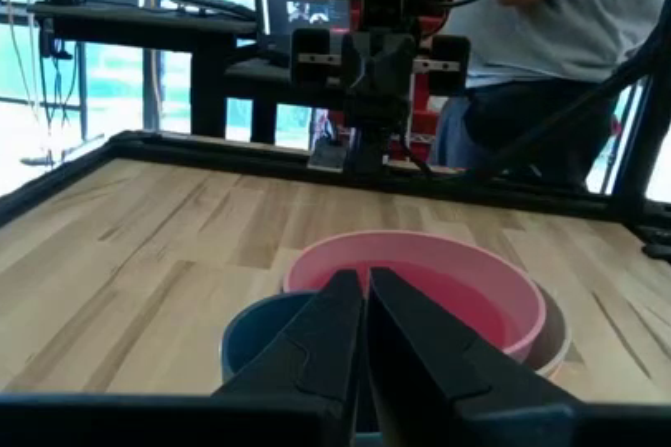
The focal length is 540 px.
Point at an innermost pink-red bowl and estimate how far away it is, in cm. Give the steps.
Position in the image: (471, 282)
Opposite edges: (309, 248), (544, 317)
Size in the image = √((544 - 309)² + (317 - 248)²) = 245 px
Physical size ≈ 14.8 cm
Distance from the camera = focal length × physical size / size in the image = 540 × 14.8 / 245 = 32.6 cm
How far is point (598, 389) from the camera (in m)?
0.387
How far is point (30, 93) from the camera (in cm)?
335.5
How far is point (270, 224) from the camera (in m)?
0.614
